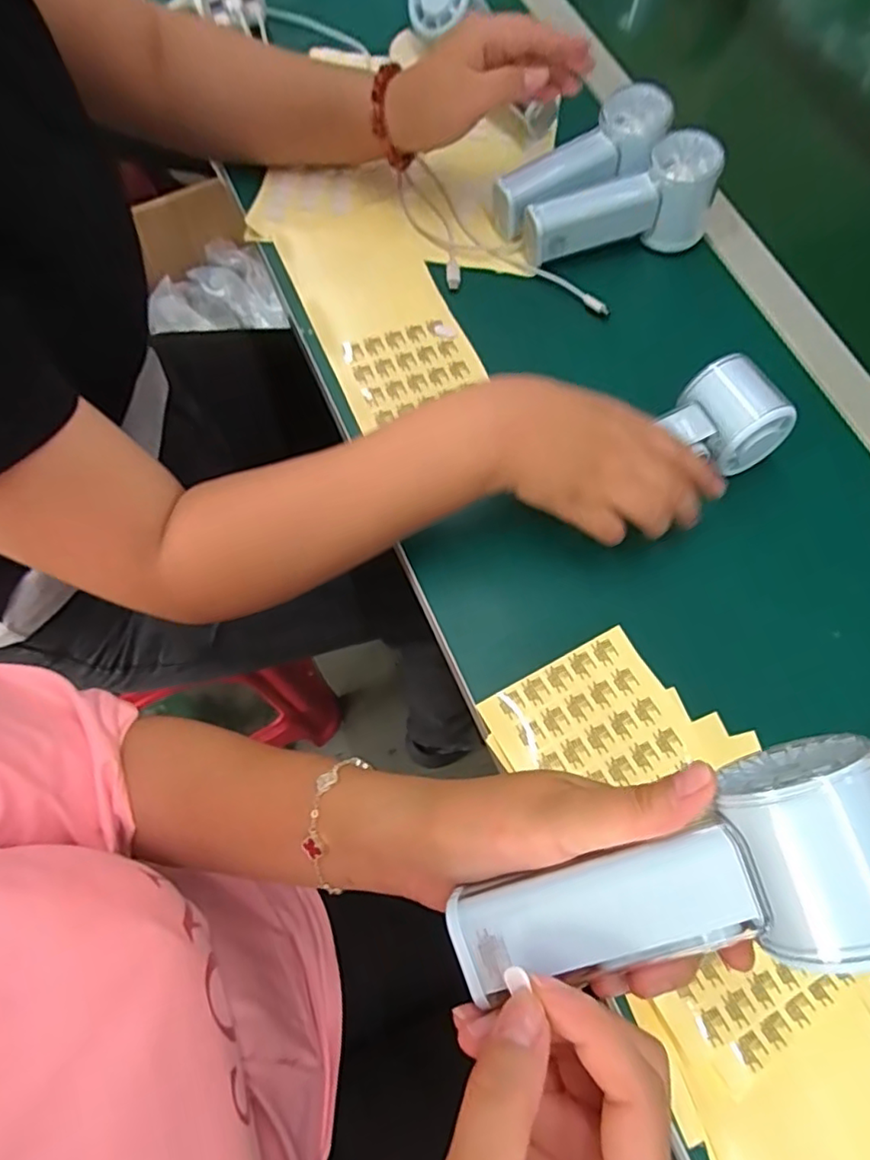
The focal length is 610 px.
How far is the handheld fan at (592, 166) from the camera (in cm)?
48.7
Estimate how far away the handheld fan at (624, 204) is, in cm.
48.0
